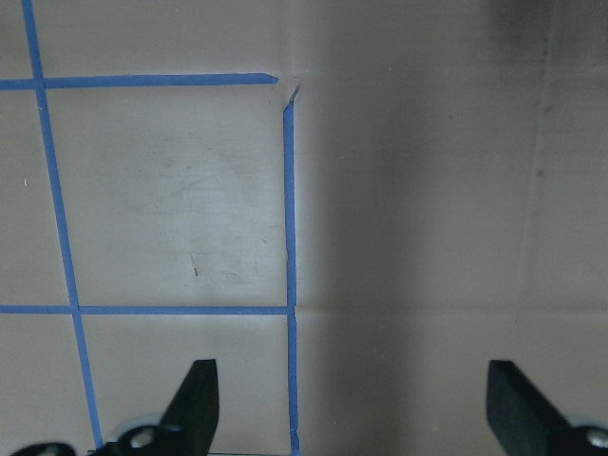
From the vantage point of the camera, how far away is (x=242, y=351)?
484 millimetres

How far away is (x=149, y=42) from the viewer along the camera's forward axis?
0.400 metres

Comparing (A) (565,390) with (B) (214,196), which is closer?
(B) (214,196)

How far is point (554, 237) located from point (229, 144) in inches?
13.11

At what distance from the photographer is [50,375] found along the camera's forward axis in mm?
501

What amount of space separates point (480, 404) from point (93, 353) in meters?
0.434

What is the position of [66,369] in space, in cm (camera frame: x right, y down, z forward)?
(-27.5, 15.9, 49.7)

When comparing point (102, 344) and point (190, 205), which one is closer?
point (190, 205)

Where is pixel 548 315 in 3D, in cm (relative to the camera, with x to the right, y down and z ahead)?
(24.8, 9.3, 46.5)

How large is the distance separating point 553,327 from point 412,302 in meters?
0.152

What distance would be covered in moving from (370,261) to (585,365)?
26.6 cm

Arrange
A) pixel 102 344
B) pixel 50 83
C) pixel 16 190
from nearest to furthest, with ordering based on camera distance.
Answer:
pixel 50 83, pixel 16 190, pixel 102 344

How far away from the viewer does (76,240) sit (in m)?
0.455

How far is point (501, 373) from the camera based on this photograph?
12.3 centimetres

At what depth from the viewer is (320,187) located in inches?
17.06

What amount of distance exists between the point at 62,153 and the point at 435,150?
0.360 meters

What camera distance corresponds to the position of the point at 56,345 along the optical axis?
489 mm

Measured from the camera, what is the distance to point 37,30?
0.400 metres

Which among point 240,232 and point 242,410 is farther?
point 242,410

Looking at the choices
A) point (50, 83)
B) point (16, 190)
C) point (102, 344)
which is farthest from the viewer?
point (102, 344)

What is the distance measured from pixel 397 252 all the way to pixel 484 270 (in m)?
0.092

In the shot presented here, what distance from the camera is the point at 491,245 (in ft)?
1.460

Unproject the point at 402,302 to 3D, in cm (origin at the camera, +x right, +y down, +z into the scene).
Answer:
(9.4, 7.8, 46.4)
